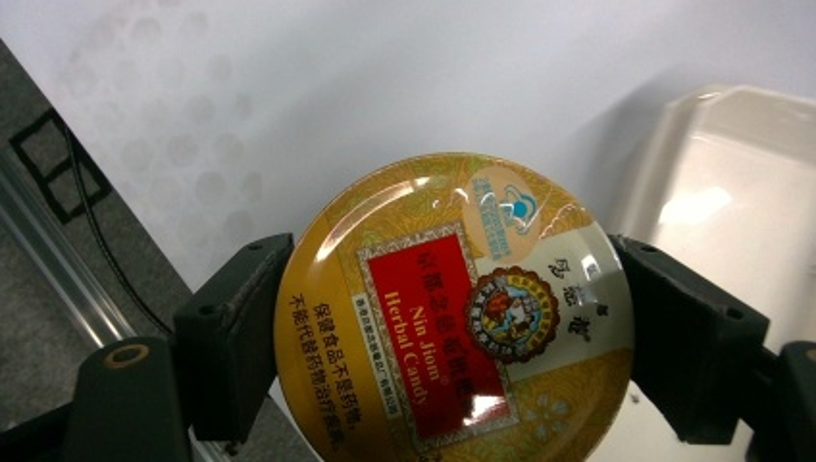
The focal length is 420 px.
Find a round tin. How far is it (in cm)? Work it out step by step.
Pixel: (455, 326)
Edge pixels: (278, 305), (630, 309)
Apparent size = √((630 − 278)² + (309 − 305)²) = 352 px
True size ≈ 6.7 cm
Distance = focal length × true size ÷ apparent size = 420 × 6.7 ÷ 352 = 8.0 cm
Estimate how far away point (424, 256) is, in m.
0.08
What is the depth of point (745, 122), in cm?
16.0
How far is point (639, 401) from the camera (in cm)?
16.2
